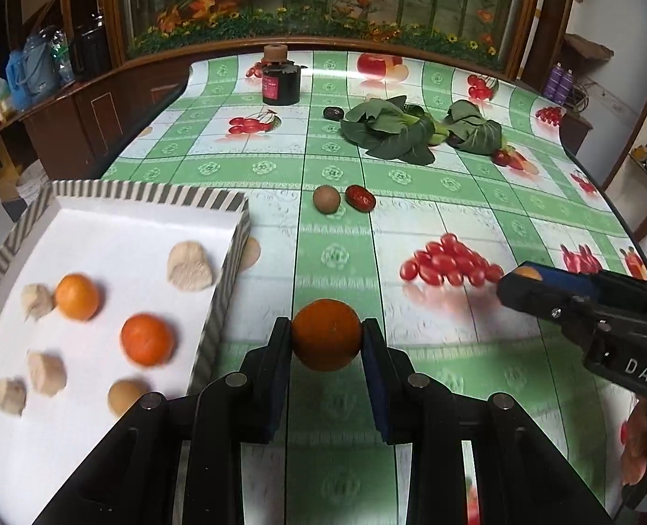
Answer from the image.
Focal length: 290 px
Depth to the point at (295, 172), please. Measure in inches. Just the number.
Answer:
10.5
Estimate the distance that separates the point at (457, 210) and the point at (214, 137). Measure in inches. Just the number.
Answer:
11.3
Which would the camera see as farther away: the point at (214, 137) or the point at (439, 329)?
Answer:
point at (214, 137)
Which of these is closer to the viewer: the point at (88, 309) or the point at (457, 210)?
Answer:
point at (88, 309)
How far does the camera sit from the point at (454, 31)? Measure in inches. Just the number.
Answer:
34.5
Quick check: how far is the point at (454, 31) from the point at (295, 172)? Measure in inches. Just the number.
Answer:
50.7
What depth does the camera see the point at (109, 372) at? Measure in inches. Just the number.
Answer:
5.2
